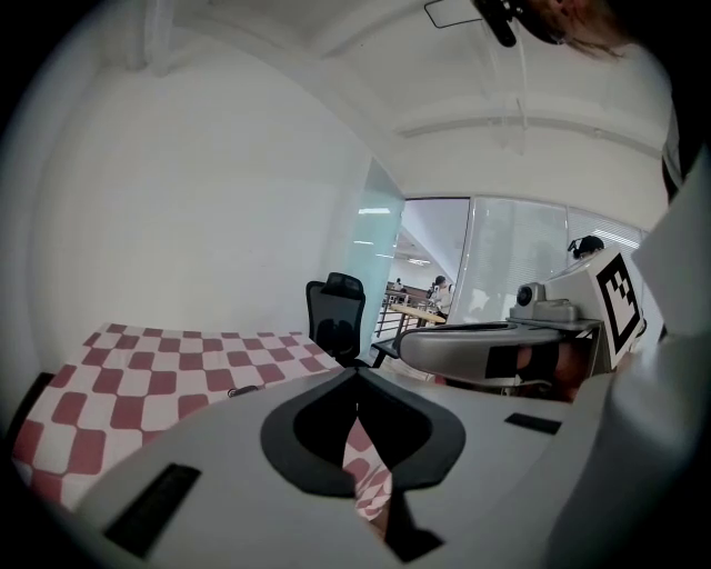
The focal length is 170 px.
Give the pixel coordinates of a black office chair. column 336, row 317
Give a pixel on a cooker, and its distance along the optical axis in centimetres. not in view
